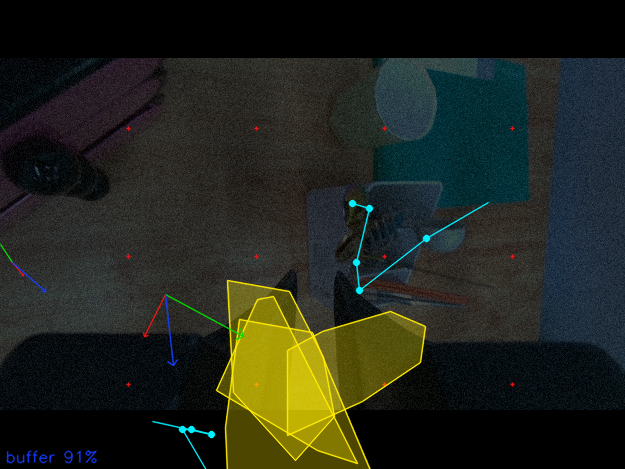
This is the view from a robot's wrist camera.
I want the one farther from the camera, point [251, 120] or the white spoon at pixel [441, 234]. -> point [251, 120]
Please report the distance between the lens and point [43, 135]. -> 16.2 cm
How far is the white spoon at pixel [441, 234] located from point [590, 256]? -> 56.3 cm
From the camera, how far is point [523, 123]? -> 55.3 cm
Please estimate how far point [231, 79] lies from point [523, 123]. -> 50.3 cm
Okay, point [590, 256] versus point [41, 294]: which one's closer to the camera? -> point [41, 294]
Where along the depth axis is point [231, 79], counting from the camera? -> 34.7 cm
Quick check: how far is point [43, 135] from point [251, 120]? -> 22.6 cm
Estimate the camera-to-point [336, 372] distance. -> 45.4 cm
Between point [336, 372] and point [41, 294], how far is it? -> 35.4 cm
